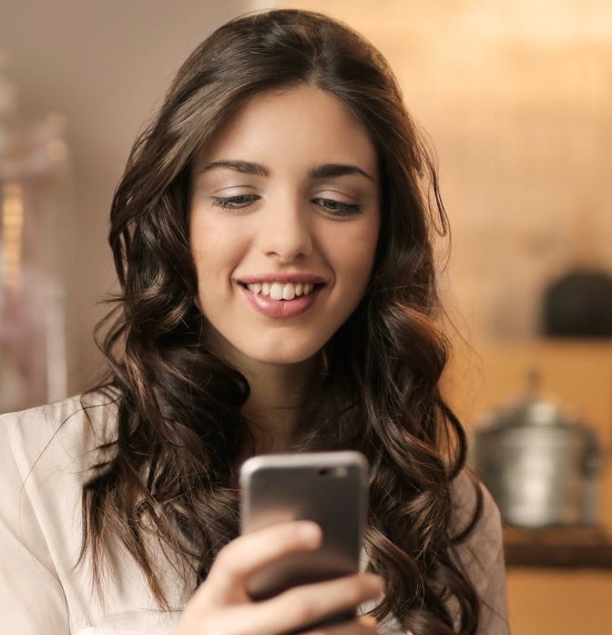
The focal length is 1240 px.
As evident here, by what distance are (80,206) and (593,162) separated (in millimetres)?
2981

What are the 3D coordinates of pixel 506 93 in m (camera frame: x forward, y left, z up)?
(5.13, -0.83, 0.93)

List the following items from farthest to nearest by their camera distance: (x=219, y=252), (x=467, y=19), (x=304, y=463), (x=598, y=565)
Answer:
(x=467, y=19), (x=598, y=565), (x=219, y=252), (x=304, y=463)

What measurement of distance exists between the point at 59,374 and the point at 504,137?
9.65 feet

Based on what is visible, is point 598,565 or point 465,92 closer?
point 598,565

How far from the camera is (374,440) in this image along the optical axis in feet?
4.65

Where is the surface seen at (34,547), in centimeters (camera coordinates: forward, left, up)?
(120, 26, -22)

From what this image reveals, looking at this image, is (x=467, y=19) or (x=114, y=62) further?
(x=467, y=19)

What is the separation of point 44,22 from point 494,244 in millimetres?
2746

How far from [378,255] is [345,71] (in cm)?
21

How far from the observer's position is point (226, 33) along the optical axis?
1.29 m

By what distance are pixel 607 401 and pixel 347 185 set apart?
3.68 metres

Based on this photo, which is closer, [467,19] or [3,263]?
[3,263]

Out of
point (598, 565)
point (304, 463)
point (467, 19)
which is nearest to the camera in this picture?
point (304, 463)

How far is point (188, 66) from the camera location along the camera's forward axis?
130 centimetres

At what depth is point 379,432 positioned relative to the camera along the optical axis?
1398 mm

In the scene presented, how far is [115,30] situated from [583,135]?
9.41 feet

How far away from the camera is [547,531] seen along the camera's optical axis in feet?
8.65

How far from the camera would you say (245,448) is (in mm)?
1365

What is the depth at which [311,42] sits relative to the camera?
4.24 feet

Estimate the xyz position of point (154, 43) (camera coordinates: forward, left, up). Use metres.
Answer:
(2.85, 0.35, 0.63)

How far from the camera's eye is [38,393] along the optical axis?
2708mm

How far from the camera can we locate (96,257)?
2.83 m
